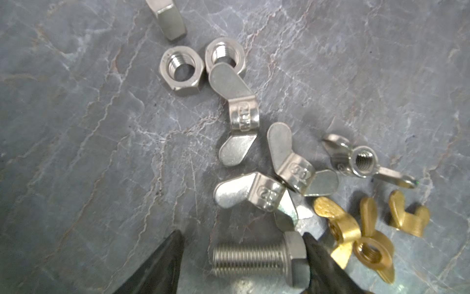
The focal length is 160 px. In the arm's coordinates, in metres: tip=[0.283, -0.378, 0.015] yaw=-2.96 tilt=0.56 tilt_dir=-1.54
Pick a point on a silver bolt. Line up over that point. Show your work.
Silver bolt: at (254, 257)
Spot straight below the gripper: (239, 238)
Offset right in the image ≈ 0.006 m
Offset up in the image ≈ -0.005 m
Image right, in the arm's axes = (cos(yaw), sin(yaw)) = (cos(-2.96), sin(-2.96)) = (-0.984, -0.181)
Image up, in the arm's axes = (-sin(yaw), cos(yaw)) = (0.181, -0.984)
Move = offset right × image right + offset up × image up = 0.006 × (-0.984, -0.181) + (-0.005) × (0.181, -0.984) = (-0.007, 0.004) m
Goal = tip + move = (0.283, -0.378) + (-0.007, 0.004) = (0.276, -0.374) m
Distance to move = √((-0.007)² + 0.004²) = 0.008 m
Lined up to begin with (within 0.02 m)? 0.008 < 0.02, so yes
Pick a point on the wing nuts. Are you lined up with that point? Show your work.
Wing nuts: at (264, 195)
Spot straight below the gripper: (239, 238)
Offset right in the image ≈ 0.012 m
Offset up in the image ≈ 0.024 m
Image right, in the arm's axes = (cos(yaw), sin(yaw)) = (cos(-2.96), sin(-2.96)) = (-0.984, -0.181)
Image up, in the arm's axes = (-sin(yaw), cos(yaw)) = (0.181, -0.984)
Move = offset right × image right + offset up × image up = 0.012 × (-0.984, -0.181) + 0.024 × (0.181, -0.984) = (-0.007, -0.026) m
Goal = tip + move = (0.283, -0.378) + (-0.007, -0.026) = (0.276, -0.404) m
Distance to move = √((-0.007)² + (-0.026)²) = 0.027 m
Lined up (within 0.02 m)? 0.027 ≥ 0.02, so no
